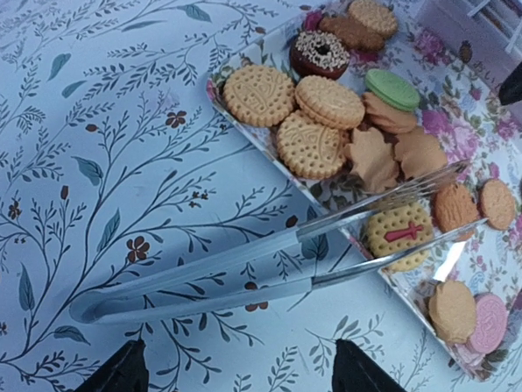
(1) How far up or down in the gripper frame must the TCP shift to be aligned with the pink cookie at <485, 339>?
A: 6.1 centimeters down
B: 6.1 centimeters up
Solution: A
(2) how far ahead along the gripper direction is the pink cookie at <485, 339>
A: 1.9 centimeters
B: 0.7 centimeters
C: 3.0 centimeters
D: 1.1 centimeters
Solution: C
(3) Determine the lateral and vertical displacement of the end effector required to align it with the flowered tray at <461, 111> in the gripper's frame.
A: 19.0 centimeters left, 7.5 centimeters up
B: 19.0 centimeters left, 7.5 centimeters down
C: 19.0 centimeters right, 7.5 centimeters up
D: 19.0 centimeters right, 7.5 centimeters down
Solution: C
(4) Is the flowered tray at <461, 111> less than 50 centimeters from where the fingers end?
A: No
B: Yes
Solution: B
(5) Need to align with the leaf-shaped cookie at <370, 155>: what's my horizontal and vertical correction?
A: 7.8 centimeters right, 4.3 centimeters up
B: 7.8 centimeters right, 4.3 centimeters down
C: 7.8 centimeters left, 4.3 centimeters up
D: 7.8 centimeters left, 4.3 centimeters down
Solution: A
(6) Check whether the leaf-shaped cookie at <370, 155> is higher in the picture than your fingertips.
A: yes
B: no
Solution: A
